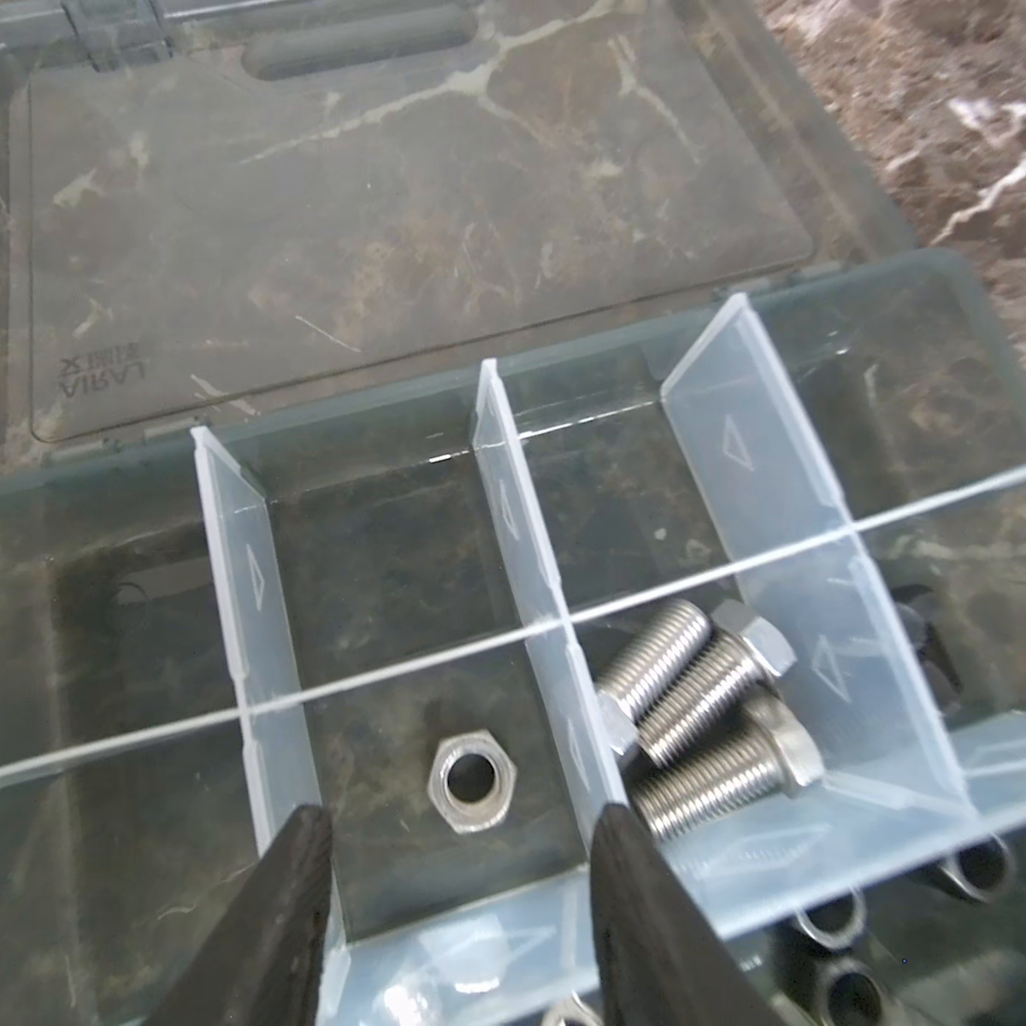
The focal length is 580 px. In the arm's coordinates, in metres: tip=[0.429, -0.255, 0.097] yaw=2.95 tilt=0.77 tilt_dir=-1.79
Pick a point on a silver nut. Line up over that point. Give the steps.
Silver nut: pixel (475, 775)
Going straight down, the gripper lands at: (448, 789)
Gap right in the image ≈ 0.008 m
Gap up in the image ≈ 0.002 m
Image right, in the arm's axes = (cos(yaw), sin(yaw)) = (cos(2.95), sin(2.95)) = (-0.982, 0.190)
Image up, in the arm's axes = (-sin(yaw), cos(yaw)) = (-0.190, -0.982)
Move = gap right × image right + gap up × image up = 0.008 × (-0.982, 0.190) + 0.002 × (-0.190, -0.982) = (-0.008, 0.000) m
Goal = tip + move = (0.429, -0.255) + (-0.008, 0.000) = (0.421, -0.255) m
Length of the move = √((-0.008)² + 0.000²) = 0.008 m
Lined up before moving (within 0.02 m)? 0.008 < 0.02, so yes
